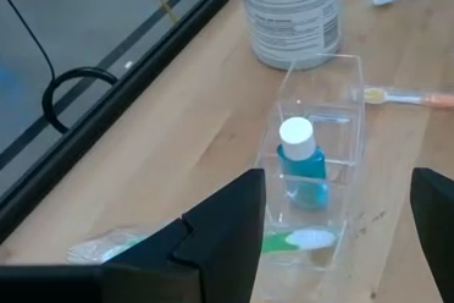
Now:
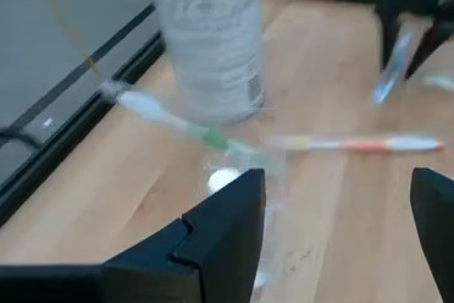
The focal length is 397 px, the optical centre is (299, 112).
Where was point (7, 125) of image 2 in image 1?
[94, 64]
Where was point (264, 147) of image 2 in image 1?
[338, 97]
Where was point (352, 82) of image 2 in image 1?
[439, 30]
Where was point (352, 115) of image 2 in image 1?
[438, 67]
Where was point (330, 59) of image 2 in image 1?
[415, 3]
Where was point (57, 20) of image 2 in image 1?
out of view
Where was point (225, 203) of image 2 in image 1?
on the gripper
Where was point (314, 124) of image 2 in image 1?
[394, 75]
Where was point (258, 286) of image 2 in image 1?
[325, 244]
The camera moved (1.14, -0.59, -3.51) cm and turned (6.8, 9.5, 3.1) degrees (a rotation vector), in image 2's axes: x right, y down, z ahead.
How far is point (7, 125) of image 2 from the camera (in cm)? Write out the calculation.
Match in image 1: (94, 64)
Lens distortion: small
With the camera's turn undone = (94, 64) rotated by (-6.8, -9.5, -3.1) degrees = (2, 123)
Shift in x = 2 - 7 = -5 px, too small to triangulate
Estimated depth ~ 169.1 cm
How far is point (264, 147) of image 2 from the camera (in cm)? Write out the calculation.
Match in image 1: (338, 97)
Lens distortion: small
With the camera's turn undone = (338, 97) rotated by (-6.8, -9.5, -3.1) degrees = (272, 144)
Shift in x = 272 - 264 = 8 px, too small to triangulate
Estimated depth ~ 44.3 cm
